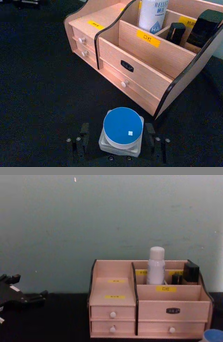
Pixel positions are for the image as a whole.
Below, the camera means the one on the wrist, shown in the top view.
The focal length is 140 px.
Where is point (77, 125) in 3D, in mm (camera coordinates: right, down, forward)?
(-60, 75, 246)

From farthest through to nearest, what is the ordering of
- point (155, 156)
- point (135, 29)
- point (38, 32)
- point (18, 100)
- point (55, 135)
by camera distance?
point (38, 32)
point (18, 100)
point (135, 29)
point (55, 135)
point (155, 156)

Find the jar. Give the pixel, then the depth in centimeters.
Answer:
(122, 129), 17.2 centimeters

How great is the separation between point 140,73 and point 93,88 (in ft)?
0.38

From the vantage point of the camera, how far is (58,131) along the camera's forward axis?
0.782 feet

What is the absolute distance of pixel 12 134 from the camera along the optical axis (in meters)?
0.24

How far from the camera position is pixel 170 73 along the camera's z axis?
0.25 m

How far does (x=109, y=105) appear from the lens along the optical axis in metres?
0.27

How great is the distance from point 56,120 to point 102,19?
246 millimetres

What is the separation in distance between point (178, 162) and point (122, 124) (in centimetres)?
10.9

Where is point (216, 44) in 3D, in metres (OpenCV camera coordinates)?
(0.176, -0.066, 0.231)

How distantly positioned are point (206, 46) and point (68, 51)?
0.32 m

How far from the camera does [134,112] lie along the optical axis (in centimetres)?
18.6

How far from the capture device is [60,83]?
1.020 feet

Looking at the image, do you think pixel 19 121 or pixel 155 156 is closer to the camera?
pixel 155 156

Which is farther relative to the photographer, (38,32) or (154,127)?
(38,32)

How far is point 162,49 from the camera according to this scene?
23.4cm

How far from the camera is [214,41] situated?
0.20 metres
